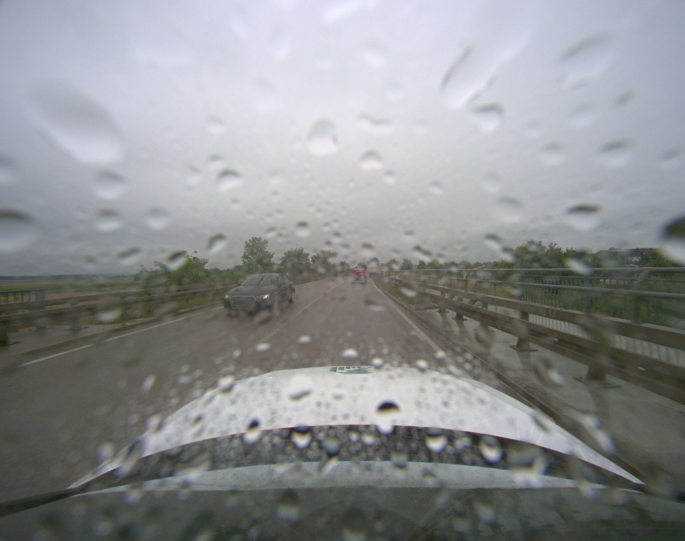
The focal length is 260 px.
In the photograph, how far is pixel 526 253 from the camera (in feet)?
134

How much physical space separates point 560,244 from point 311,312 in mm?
51412

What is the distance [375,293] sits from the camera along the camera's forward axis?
58.3 feet

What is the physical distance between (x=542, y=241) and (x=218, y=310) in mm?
52550

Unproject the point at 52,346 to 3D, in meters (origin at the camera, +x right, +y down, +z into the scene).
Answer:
(-5.89, 1.53, 5.13)

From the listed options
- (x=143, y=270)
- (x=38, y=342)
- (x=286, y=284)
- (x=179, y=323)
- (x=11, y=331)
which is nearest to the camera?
(x=11, y=331)

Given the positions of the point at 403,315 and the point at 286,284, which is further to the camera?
the point at 286,284

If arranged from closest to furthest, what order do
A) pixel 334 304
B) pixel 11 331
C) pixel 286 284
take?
1. pixel 11 331
2. pixel 286 284
3. pixel 334 304

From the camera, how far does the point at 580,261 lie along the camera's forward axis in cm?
3305

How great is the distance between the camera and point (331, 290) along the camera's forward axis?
20.4 meters

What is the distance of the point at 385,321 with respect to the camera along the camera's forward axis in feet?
25.1

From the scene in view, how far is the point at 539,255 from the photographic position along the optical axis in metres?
36.8

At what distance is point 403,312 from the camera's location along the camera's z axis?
9.56 m

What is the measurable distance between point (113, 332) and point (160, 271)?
11144 mm

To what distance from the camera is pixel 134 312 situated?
8891 mm

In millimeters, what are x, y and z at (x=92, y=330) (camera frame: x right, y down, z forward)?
(-6344, 1504, 6389)

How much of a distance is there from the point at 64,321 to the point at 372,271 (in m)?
54.1

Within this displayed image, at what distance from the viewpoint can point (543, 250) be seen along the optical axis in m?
40.2

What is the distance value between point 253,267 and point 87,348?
23.6 meters

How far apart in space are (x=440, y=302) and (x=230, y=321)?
656cm

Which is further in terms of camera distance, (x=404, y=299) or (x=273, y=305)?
(x=404, y=299)

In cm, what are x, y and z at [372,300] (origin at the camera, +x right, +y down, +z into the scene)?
(133, 162, 1338)

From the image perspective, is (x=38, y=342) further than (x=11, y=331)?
Yes
